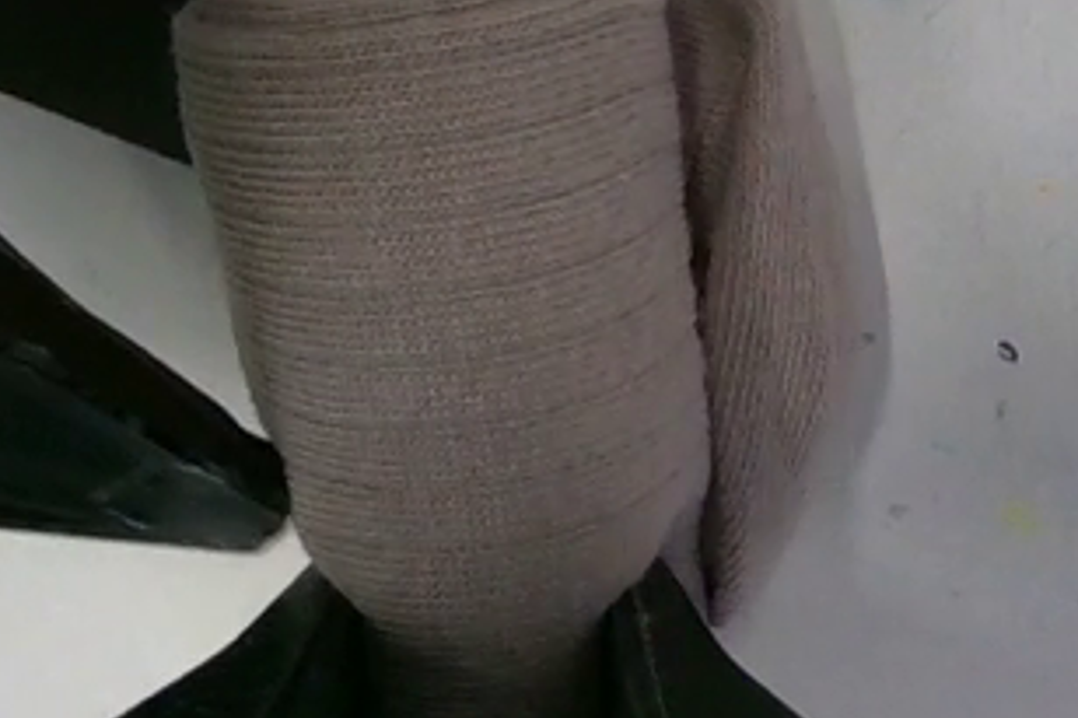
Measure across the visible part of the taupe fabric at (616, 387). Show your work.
Real size ~ 5.4 cm
Edge pixels: (289, 469), (846, 330)
Apparent size = sqrt((846 - 289)**2 + (469 - 330)**2) = 574 px
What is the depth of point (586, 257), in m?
0.106
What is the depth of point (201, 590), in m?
0.195
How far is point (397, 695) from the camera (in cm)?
11.9
